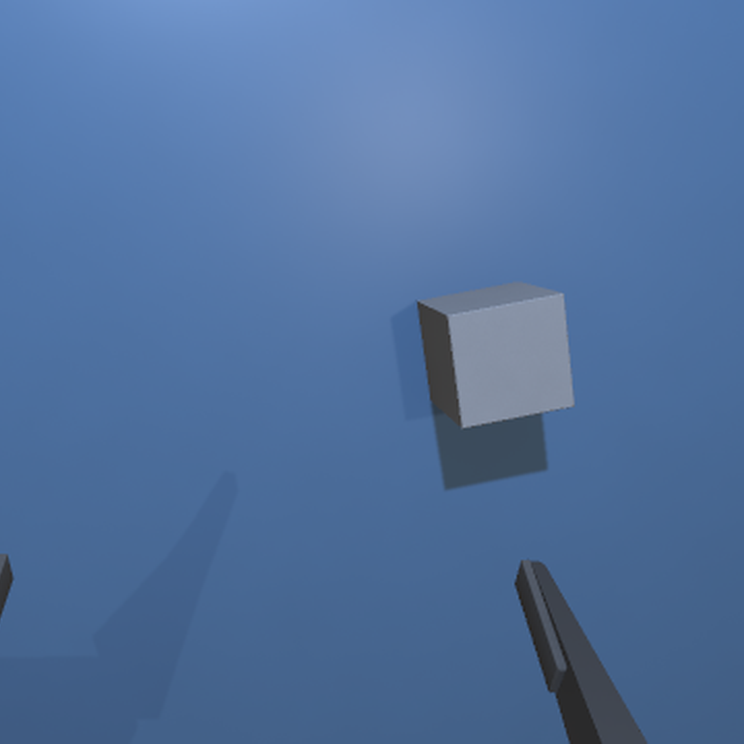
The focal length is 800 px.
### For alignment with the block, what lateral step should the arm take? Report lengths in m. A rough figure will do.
0.08 m right

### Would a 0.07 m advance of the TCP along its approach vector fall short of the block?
Yes

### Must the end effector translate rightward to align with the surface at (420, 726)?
Yes

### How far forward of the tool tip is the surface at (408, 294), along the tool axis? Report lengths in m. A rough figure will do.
About 0.16 m

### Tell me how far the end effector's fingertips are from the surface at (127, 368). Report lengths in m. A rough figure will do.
About 0.16 m

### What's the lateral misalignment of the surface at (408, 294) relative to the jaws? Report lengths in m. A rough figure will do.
0.05 m right

